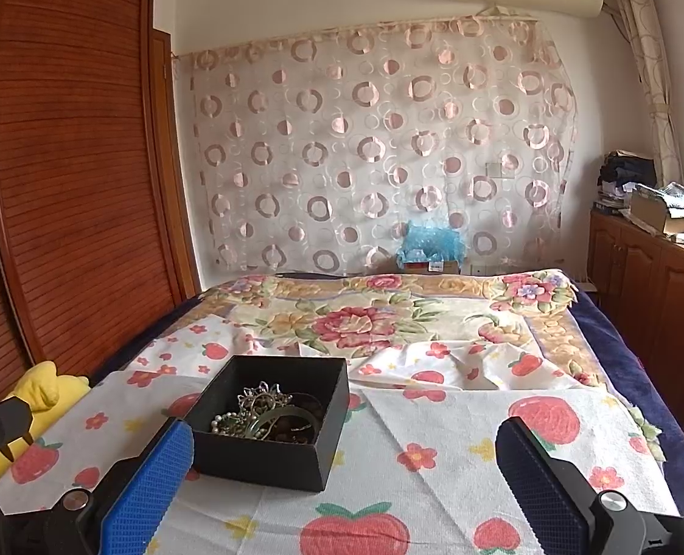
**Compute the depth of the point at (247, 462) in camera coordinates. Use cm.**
~27.1 centimetres

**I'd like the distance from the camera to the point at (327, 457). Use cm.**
~28.4 centimetres

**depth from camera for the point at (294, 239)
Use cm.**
~226.0 centimetres

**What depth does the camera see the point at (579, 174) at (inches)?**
~70.8 inches

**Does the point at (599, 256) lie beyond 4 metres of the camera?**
no

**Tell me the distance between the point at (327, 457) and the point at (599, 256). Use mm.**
~2116 millimetres

